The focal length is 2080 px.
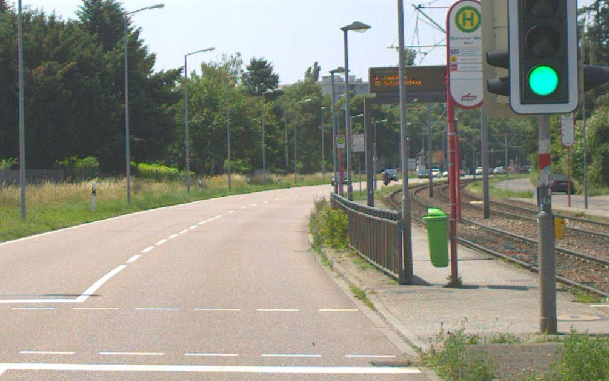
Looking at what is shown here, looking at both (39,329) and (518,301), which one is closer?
(39,329)

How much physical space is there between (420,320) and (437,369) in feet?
18.3

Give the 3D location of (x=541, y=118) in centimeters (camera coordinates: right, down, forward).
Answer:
(230, -70, 2030)

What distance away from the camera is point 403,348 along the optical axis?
1863cm

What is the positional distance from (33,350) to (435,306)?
701 cm

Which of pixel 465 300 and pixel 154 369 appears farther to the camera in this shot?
pixel 465 300

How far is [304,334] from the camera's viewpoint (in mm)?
20058

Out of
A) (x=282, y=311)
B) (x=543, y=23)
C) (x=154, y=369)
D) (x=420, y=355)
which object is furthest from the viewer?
(x=282, y=311)

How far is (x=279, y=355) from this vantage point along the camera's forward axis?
58.4 feet

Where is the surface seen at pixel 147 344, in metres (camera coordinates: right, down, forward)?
(-1.43, 1.39, 18.86)

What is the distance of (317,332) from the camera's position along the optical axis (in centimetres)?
2041

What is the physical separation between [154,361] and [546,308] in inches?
294

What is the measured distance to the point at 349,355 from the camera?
58.5 ft

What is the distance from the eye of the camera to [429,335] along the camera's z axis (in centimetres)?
2023

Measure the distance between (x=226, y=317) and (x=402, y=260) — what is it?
315 inches

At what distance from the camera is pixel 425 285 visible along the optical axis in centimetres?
2637

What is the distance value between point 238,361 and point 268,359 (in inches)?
17.2

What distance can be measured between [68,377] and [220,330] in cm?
484

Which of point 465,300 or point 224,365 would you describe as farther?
point 465,300

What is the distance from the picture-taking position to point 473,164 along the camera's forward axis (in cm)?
2654

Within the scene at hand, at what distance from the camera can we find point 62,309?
23099mm

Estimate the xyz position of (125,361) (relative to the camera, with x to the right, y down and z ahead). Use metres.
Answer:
(-1.46, 1.39, 16.91)

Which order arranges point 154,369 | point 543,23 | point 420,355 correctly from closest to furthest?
point 154,369
point 420,355
point 543,23
